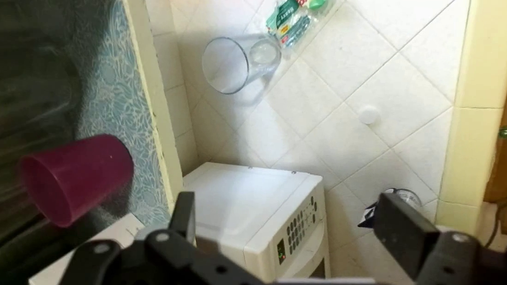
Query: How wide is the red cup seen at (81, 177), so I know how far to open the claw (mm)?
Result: 68 mm
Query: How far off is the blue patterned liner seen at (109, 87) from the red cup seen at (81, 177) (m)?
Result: 0.090 m
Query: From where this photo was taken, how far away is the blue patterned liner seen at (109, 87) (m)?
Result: 0.326 m
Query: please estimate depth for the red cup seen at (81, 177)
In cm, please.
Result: 30.3 cm
